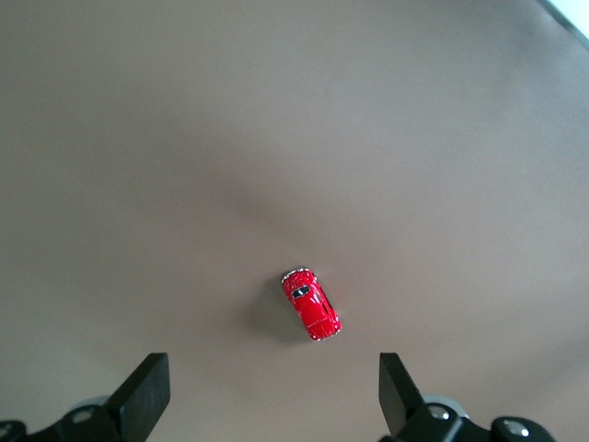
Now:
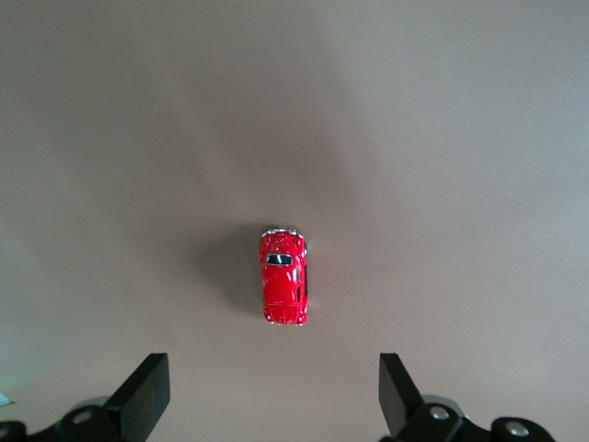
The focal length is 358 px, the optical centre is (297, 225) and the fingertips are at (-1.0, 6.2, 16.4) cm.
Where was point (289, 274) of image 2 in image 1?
[312, 299]
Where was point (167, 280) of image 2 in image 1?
[233, 347]
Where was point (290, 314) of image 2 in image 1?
[327, 327]
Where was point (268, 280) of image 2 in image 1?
[300, 310]
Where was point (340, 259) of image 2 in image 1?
[341, 272]
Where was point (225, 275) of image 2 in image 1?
[270, 323]
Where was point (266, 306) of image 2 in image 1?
[308, 329]
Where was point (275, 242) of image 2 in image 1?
[292, 282]
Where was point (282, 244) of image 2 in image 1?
[297, 281]
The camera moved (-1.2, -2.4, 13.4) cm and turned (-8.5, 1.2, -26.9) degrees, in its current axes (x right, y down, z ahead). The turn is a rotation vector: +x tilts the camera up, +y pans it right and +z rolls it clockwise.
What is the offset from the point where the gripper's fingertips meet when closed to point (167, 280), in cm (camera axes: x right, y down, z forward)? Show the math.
Match in image 1: (233, 347)
Lens distortion: small
Without the rotation = (233, 347) rotated by (8.5, -1.2, 26.9) degrees = (193, 250)
Parallax in y = 250 - 280 = -30 px
Pixels from centre = 250 - 225 = 25 px
Depth = (focal length * move down - pixels from centre * move ahead) / parallax = (358 * (-2.4) - 25 * 13.4) / (-30) = (-859.2 - 335) / (-30) = -1194.2 / (-30) = 39.8 cm
Right of the camera = (x - centre x) * depth / focal length = (167 - 297) * 39.8 / 358 = -14.5 cm
Down from the camera = (y - centre y) * depth / focal length = (280 - 225) * 39.8 / 358 = 6.1 cm
Offset = (right, down, depth) - fingertips = (-14.5, 6.1, 39.8) - (-1.0, 6.2, 16.4) = (-13.5, -0.1, 23.4) cm
Between the fingers? no
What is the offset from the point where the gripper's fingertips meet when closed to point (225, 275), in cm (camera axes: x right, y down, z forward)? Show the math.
Match in image 1: (270, 323)
Lens distortion: small
Without the rotation = (270, 323) rotated by (8.5, -1.2, 26.9) degrees = (235, 246)
Parallax in y = 246 - 275 = -29 px
Pixels from centre = 246 - 225 = 21 px
Depth = (focal length * move down - pixels from centre * move ahead) / parallax = (358 * (-2.4) - 21 * 13.4) / (-29) = (-859.2 - 281.4) / (-29) = -1140.6 / (-29) = 39.3 cm
Right of the camera = (x - centre x) * depth / focal length = (225 - 297) * 39.3 / 358 = -7.9 cm
Down from the camera = (y - centre y) * depth / focal length = (275 - 225) * 39.3 / 358 = 5.5 cm
Offset = (right, down, depth) - fingertips = (-7.9, 5.5, 39.3) - (-1.0, 6.2, 16.4) = (-6.9, -0.7, 22.9) cm
Between the fingers? no
